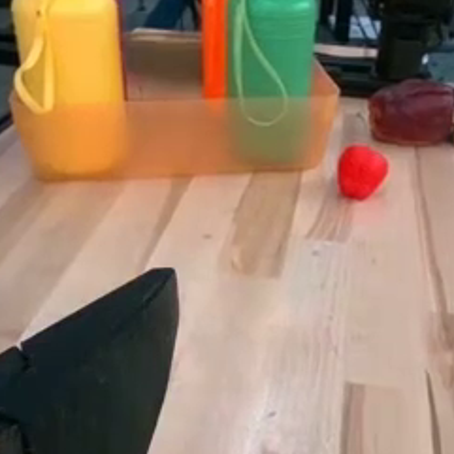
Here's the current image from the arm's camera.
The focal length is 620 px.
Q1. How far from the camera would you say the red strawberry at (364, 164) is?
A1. Approximately 47.7 cm.

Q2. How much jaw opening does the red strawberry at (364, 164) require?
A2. Approximately 3.8 cm.

